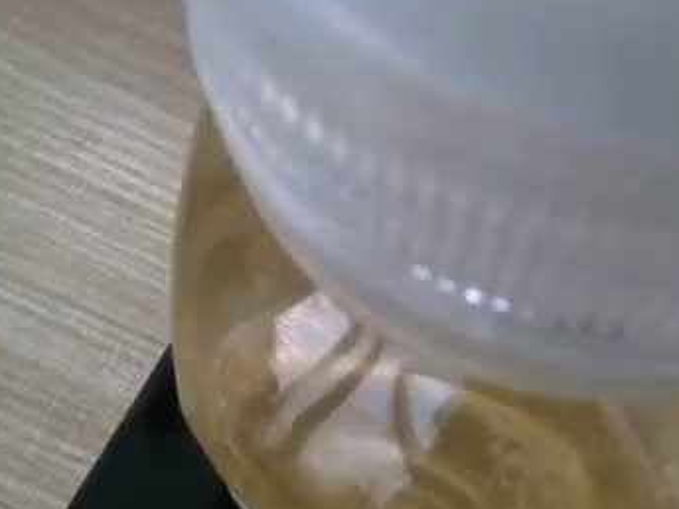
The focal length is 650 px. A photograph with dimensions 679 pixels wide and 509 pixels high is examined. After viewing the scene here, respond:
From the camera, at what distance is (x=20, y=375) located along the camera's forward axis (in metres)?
0.181

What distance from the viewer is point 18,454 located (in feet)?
0.570

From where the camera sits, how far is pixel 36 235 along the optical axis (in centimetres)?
19.6

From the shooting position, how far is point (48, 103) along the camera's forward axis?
0.212 metres

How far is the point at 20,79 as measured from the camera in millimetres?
215

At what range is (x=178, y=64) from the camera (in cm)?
21.7

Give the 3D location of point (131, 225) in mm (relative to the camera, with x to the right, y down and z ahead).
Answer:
(-61, -8, 197)

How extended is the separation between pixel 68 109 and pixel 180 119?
36mm

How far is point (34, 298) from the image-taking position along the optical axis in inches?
7.43

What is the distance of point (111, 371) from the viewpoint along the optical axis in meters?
0.182

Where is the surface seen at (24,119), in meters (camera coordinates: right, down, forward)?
(-0.097, -0.042, 0.210)

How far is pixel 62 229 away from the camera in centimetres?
19.7

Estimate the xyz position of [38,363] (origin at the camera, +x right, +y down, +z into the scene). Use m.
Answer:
(-0.082, 0.030, 0.182)
